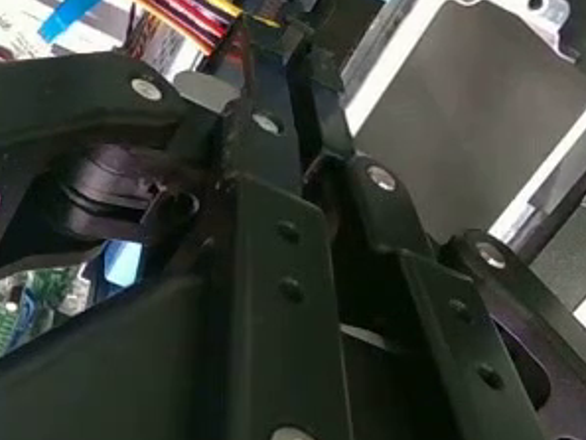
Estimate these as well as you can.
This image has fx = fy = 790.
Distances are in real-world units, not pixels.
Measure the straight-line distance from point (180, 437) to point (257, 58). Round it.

approx. 0.08 m

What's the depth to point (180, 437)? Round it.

approx. 0.07 m

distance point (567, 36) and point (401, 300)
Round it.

approx. 0.09 m

